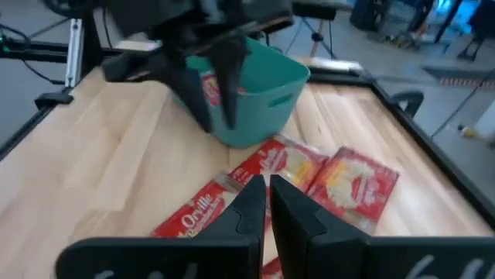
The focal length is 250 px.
<question>How far to the side of the end effector does the teal basket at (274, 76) lie in centimetres? No need to be exact. Format: JSON Use signs: + is right.</question>
<answer>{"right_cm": 5}</answer>
<question>need to line the fingers up with the packet at (351, 188), which way, left or right? Format: JSON</question>
<answer>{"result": "right"}</answer>
<question>I need the approach-axis distance from the fingertips to the packet at (351, 188). Report lengths in centimetres. No need to be exact. Format: JSON</question>
<answer>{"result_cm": 23}</answer>
